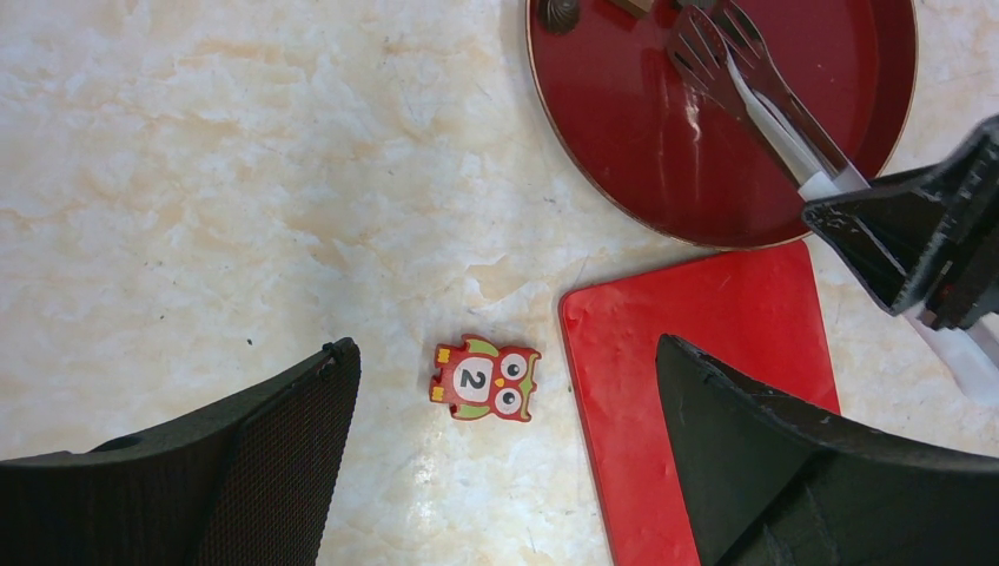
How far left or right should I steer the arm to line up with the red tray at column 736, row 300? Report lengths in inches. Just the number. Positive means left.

-6.7

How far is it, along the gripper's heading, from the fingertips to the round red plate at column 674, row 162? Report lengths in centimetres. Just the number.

22.7

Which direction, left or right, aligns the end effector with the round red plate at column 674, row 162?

right

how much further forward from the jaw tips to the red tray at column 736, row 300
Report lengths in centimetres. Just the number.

15.3

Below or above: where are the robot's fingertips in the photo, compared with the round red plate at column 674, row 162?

below

